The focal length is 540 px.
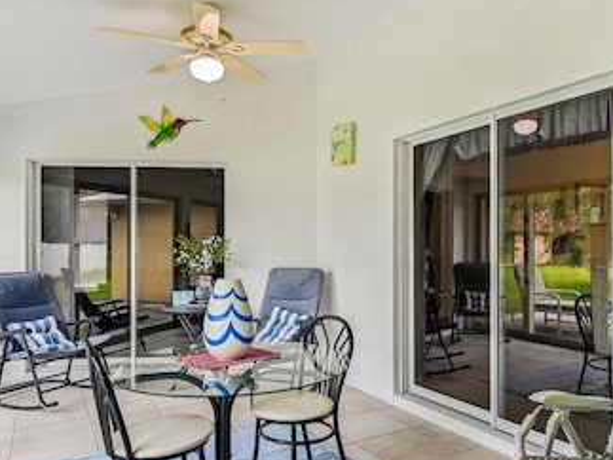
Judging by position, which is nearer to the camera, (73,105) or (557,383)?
(557,383)

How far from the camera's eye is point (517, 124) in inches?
127

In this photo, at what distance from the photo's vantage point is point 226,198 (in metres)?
5.51

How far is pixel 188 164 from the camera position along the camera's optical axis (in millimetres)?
5519

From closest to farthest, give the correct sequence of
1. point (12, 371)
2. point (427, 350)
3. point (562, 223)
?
point (562, 223) → point (427, 350) → point (12, 371)

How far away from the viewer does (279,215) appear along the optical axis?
5.46 meters

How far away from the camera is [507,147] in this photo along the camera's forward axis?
331 cm

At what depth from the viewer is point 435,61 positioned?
375 centimetres

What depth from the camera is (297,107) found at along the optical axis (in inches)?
216

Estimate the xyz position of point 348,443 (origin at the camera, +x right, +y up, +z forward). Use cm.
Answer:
(28, -135, 337)

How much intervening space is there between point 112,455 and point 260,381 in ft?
2.08

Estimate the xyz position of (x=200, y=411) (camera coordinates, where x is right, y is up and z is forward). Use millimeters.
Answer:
(-775, -1364, 4125)

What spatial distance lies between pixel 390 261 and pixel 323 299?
3.66 ft

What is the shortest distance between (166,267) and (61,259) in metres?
0.95

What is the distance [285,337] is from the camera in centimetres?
440

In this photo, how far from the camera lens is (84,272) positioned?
5.51 metres

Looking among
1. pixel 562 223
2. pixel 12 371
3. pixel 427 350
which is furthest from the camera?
pixel 12 371

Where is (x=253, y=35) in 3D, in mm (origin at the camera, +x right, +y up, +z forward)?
(-388, 1501, 4314)

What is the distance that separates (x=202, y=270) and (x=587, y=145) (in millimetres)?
3799

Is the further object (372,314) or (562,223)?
(372,314)

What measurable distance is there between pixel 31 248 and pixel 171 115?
1.78m

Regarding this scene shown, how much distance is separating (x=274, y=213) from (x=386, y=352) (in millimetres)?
1902
